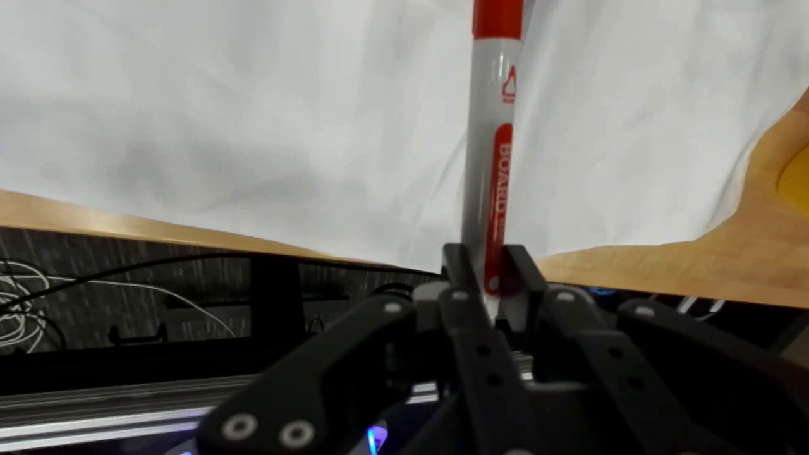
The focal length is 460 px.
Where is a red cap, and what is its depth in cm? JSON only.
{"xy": [490, 26], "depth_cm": 14.1}
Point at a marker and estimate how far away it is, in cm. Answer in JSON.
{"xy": [481, 165], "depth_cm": 15.3}
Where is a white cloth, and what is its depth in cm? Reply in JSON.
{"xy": [248, 117], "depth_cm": 23.8}
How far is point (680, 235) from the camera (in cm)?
37.3
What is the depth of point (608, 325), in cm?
11.6
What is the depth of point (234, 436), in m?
0.078
